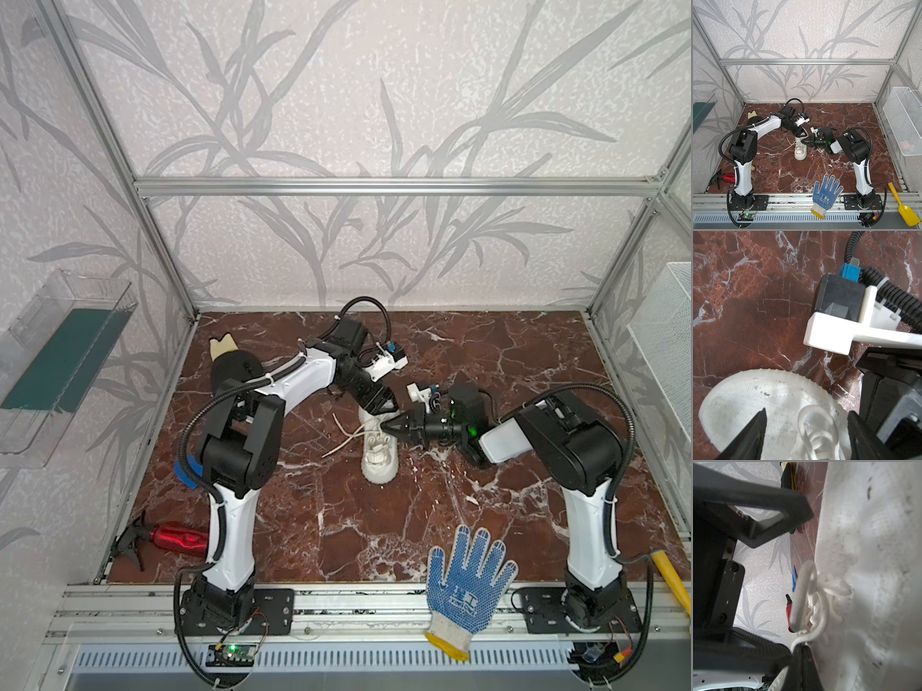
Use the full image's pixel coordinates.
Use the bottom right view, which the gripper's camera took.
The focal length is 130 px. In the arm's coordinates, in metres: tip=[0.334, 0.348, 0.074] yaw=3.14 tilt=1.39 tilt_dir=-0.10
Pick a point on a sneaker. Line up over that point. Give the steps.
Sneaker: at (899, 580)
Spot straight below the gripper: (817, 648)
Gap right in the image ≈ 0.029 m
Gap up in the image ≈ 0.061 m
Image right, in the arm's axes = (cos(yaw), sin(yaw)) = (cos(3.14), sin(3.14)) = (-1.000, 0.002)
Image up, in the arm's axes = (-sin(yaw), cos(yaw)) = (-0.002, -1.000)
Move = gap right × image right + gap up × image up = 0.029 × (-1.000, 0.002) + 0.061 × (-0.002, -1.000) = (-0.029, -0.061) m
Goal = tip + move = (0.334, 0.348) + (-0.029, -0.061) = (0.305, 0.287) m
Length of the move = √((-0.029)² + (-0.061)²) = 0.068 m
Lined up to begin with (within 0.02 m)? 0.068 ≥ 0.02, so no
